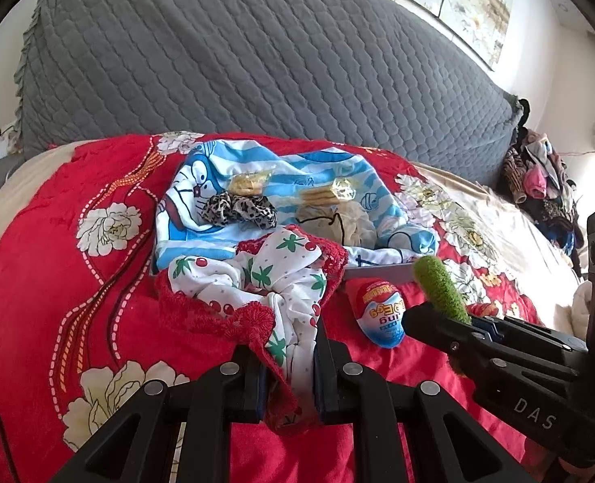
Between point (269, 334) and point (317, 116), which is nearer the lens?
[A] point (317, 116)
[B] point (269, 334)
[B] point (269, 334)
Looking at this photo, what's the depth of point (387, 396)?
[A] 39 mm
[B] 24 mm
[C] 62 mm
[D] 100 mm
[C] 62 mm
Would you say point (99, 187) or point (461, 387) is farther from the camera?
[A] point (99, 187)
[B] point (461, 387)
[A] point (99, 187)
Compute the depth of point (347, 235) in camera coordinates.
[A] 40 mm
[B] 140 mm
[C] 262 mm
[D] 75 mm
[C] 262 mm
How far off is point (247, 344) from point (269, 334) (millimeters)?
10 mm
